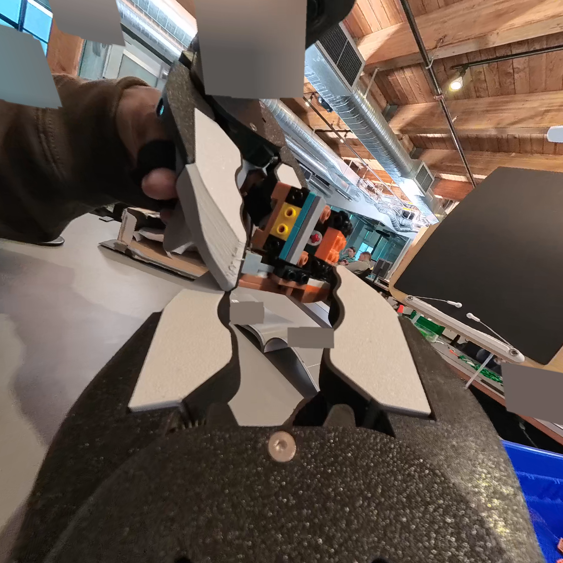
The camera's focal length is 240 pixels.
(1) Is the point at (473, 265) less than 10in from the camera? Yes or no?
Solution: no
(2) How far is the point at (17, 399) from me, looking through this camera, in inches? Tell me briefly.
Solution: I'd estimate 6.5in.
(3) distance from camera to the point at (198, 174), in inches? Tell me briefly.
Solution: 4.0in.
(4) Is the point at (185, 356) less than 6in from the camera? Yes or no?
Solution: yes
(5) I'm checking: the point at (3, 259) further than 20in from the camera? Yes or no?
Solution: no
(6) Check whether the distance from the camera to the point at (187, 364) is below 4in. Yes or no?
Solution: yes
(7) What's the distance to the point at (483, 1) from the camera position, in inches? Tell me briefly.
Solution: Its depth is about 77.6in.
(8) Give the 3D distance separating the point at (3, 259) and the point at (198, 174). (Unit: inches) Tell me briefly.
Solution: The distance is about 14.5in.
